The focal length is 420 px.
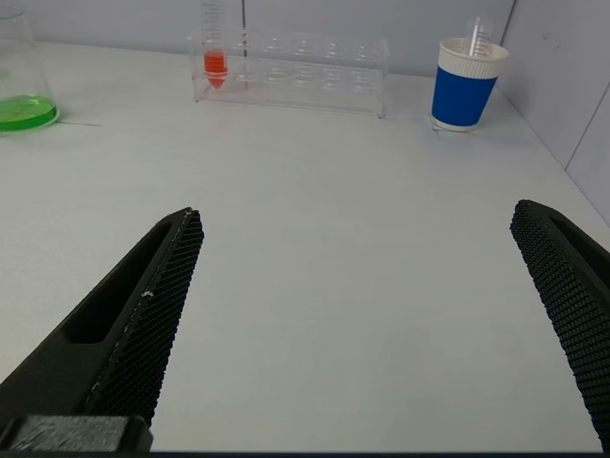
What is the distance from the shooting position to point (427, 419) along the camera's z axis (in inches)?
8.50

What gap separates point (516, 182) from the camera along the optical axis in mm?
414

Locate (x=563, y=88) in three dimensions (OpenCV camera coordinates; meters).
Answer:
(0.295, -0.161, 0.457)

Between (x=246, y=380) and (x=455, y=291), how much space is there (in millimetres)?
158

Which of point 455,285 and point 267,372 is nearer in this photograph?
point 267,372

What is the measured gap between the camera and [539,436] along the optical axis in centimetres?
21.1

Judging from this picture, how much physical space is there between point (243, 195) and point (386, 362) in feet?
0.64

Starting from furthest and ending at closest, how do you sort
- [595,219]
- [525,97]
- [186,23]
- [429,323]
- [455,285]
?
[186,23]
[525,97]
[595,219]
[455,285]
[429,323]

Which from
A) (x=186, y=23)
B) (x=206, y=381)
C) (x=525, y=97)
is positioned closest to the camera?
(x=206, y=381)

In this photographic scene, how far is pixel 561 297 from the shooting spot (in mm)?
95

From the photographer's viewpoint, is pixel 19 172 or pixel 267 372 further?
pixel 19 172

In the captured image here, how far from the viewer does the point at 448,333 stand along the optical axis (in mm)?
262

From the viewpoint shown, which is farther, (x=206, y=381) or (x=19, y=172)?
(x=19, y=172)

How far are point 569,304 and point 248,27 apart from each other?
65.9cm

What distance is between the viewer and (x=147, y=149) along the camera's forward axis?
42.6cm

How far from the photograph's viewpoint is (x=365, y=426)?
212mm

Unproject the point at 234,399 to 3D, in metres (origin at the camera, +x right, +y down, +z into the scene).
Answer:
(-0.037, 0.091, 0.222)

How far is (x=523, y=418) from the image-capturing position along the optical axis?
0.714 feet

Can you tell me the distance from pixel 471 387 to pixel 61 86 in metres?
0.57

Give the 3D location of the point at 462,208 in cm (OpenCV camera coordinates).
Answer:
(14.5, -1.9, 37.2)

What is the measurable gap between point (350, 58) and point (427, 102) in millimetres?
166

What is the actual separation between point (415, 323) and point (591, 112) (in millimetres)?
312

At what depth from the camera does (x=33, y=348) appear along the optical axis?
0.791 feet
